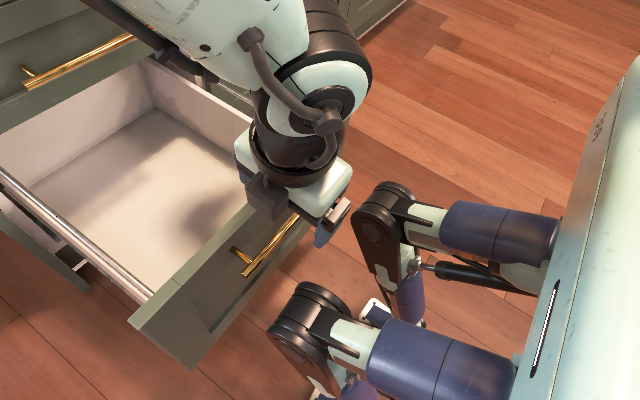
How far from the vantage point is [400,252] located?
21.14 inches

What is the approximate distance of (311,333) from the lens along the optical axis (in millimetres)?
397

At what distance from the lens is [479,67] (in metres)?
1.500

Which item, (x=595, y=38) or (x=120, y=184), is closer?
(x=120, y=184)

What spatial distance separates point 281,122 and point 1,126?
1.673 feet

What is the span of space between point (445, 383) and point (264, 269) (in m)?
0.417

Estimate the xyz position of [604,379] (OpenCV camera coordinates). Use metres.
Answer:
(0.113, 0.071, 0.138)

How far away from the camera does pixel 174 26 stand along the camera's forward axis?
0.124 m

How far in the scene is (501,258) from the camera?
15.74 inches

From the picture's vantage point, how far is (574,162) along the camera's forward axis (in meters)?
1.229

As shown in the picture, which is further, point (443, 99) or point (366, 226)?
point (443, 99)

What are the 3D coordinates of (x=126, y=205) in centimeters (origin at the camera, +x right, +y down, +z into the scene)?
(-40.5, 1.2, 72.9)

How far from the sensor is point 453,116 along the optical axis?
129.6cm

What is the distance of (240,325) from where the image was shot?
798mm

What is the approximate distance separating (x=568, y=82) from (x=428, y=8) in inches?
28.97

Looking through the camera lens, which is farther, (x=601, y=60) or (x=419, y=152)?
(x=601, y=60)

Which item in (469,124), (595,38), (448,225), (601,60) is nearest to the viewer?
(448,225)

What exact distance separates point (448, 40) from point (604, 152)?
155.9cm

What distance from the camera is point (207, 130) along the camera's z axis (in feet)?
2.720

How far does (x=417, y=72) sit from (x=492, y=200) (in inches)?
25.15

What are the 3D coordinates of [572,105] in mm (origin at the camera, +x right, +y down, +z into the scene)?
(1029, -385, 1419)

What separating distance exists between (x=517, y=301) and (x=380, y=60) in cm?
103.5

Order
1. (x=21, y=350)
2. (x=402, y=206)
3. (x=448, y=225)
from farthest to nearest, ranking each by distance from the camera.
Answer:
(x=21, y=350) > (x=402, y=206) > (x=448, y=225)
